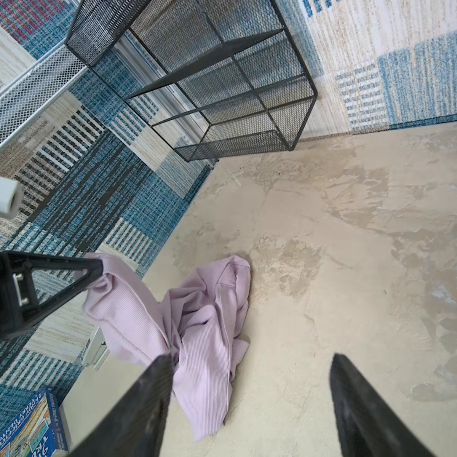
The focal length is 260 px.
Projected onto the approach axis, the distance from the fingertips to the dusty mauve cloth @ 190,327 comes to 19.8 cm.
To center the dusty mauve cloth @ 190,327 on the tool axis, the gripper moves 8.1 cm left and 19.1 cm down.
